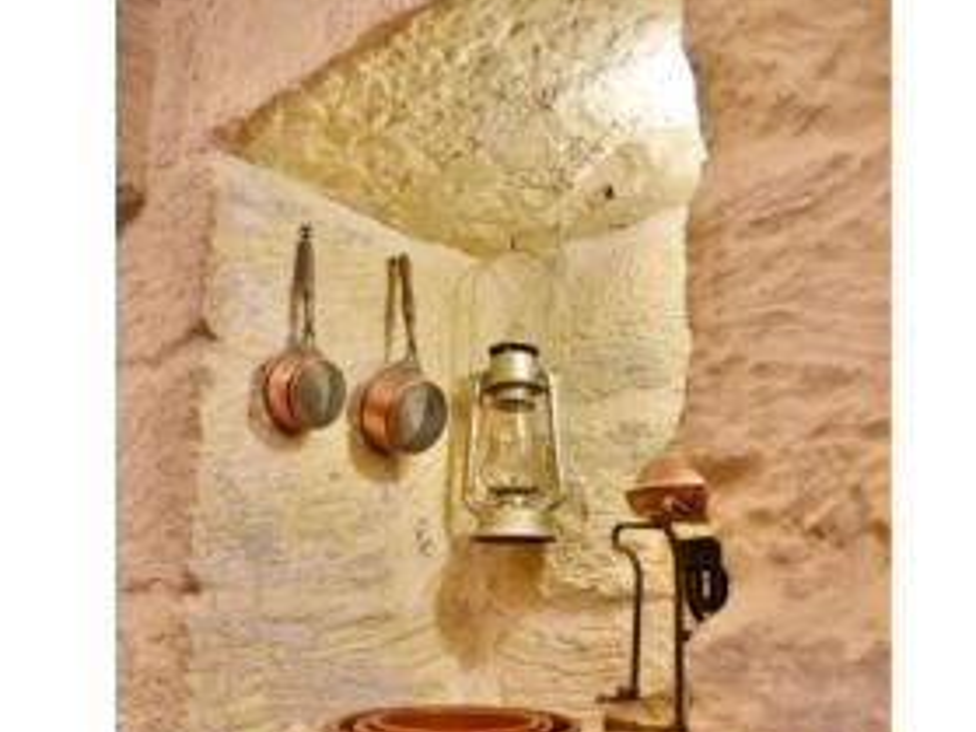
> Guess how far the point at column 732, row 1 is from the lens.
(1) 0.45m (2) 0.17m (3) 0.73m (4) 0.27m
3
> Tell me how far it is between the oil lamp seen at column 515, row 446 and the point at column 264, row 537.
(1) 1.52m (2) 0.73m (3) 0.35m
3
> please estimate depth for the oil lamp seen at column 515, row 446
(1) 1.45m (2) 0.83m (3) 0.27m (4) 0.48m
1
> please estimate depth for the point at column 278, row 600
(1) 0.73m (2) 1.29m (3) 2.28m
2
> how far away is the point at column 400, row 572 from the camera in this shot
(1) 0.80m (2) 4.40m (3) 1.42m (4) 2.50m
3
> Distance of the point at column 264, row 537 from camera < 2m?
(1) No (2) Yes
2
